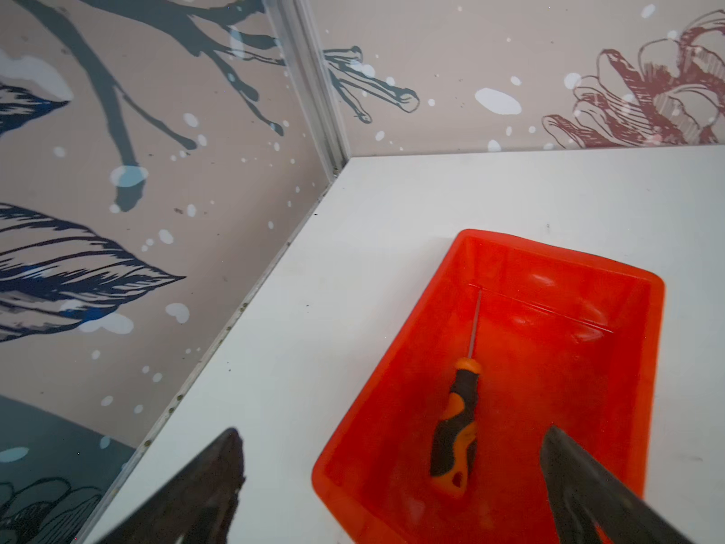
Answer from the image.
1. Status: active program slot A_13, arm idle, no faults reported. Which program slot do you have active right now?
The active program slot is A_13.
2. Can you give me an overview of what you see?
I see a white surface in a corner, with an open red bin on it holding a black and orange screwdriver. The walls behind and to the left are decorated with leaves, branches and a flower on a pale background. Two dark, blurry gripper fingers show at the bottom of the view.
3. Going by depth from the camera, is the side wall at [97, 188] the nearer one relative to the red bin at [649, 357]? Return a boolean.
false
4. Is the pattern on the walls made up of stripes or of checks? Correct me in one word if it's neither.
Botanical
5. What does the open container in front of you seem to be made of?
It seems to be made of smooth, slightly shiny plastic.
